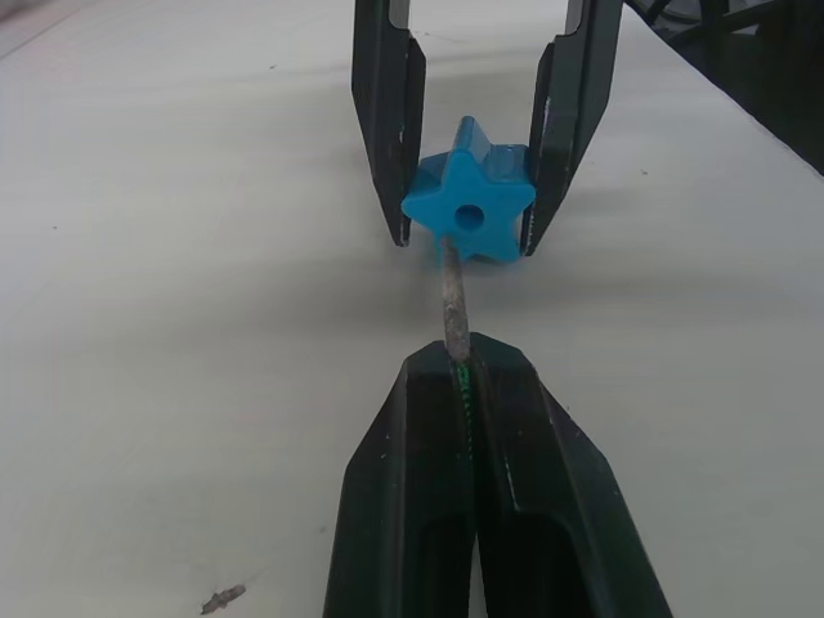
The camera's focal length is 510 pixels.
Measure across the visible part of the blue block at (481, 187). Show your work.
Real span ≈ 2.8 cm
Opposite edges: (453, 240), (504, 146)
Span in pixels = √((504 − 453)² + (240 − 146)²) = 107 px
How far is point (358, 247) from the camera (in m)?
0.15
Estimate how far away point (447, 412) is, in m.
0.07
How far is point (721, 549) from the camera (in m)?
0.09
